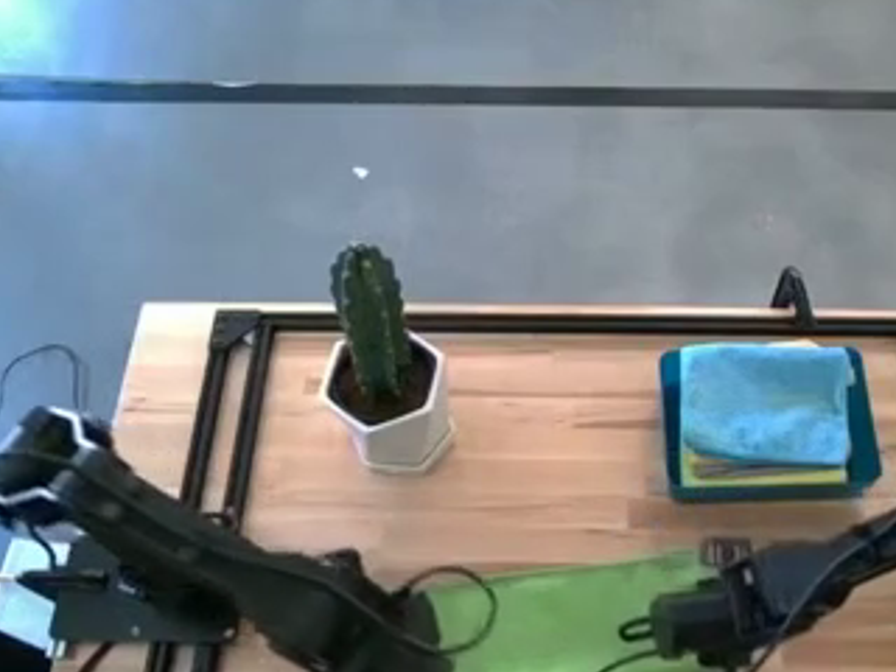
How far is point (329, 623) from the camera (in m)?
0.642
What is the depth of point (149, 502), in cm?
63.7
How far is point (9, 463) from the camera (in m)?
0.665
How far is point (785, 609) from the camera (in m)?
0.767
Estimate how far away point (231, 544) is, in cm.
64.6
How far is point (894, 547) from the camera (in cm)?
71.5
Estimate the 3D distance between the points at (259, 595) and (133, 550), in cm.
26.0
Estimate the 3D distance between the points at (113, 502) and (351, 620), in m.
0.186
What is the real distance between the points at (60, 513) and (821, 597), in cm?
59.9
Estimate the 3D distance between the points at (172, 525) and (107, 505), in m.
0.045
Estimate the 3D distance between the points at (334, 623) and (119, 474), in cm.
18.6
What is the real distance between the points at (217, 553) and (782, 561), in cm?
46.0
